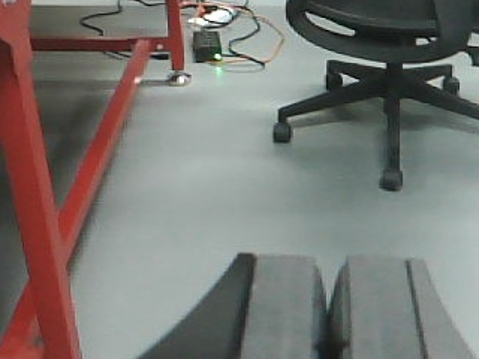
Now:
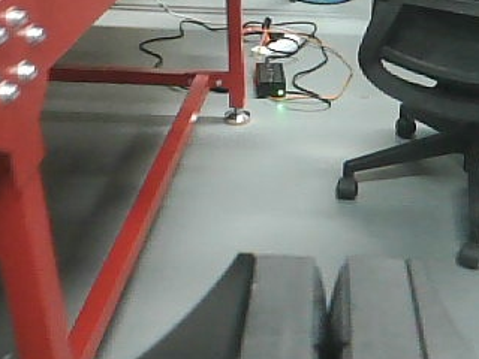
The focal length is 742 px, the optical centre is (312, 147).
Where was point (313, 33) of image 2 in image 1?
[245, 5]
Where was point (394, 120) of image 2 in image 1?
[322, 75]
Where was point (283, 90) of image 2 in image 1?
[220, 54]
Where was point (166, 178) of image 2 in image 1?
[118, 125]
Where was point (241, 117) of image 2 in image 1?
[182, 79]
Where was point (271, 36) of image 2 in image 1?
[206, 8]
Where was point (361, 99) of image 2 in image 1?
[292, 60]
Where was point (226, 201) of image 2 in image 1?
[173, 148]
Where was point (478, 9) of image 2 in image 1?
out of view
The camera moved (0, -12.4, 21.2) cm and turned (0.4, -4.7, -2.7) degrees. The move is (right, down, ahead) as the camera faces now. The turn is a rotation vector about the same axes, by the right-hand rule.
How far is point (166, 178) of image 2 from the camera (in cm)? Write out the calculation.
In image 1: (118, 125)
Lens distortion: small
With the camera's turn undone = (118, 125) rotated by (-0.4, 4.7, 2.7) degrees = (183, 123)
Shift in y = 123 - 178 = -55 px
Pixels from centre = 123 - 147 = -24 px
Depth = (focal length · move down - pixels from centre · move ahead) / shift = (742 · (-12.4) - (-24) · 21.2) / (-55) = (-9200.8 - (-508.8)) / (-55) = -8692 / (-55) = 158.0 cm
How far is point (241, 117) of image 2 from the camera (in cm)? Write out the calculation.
In image 1: (182, 79)
Lens distortion: small
With the camera's turn undone = (182, 79) rotated by (-0.4, 4.7, 2.7) degrees = (247, 80)
Shift in y = 80 - 117 = -37 px
Pixels from centre = 80 - 147 = -67 px
Depth = (focal length · move down - pixels from centre · move ahead) / shift = (742 · (-12.4) - (-67) · 21.2) / (-37) = (-9200.8 - (-1420.4)) / (-37) = -7780.4 / (-37) = 210.3 cm
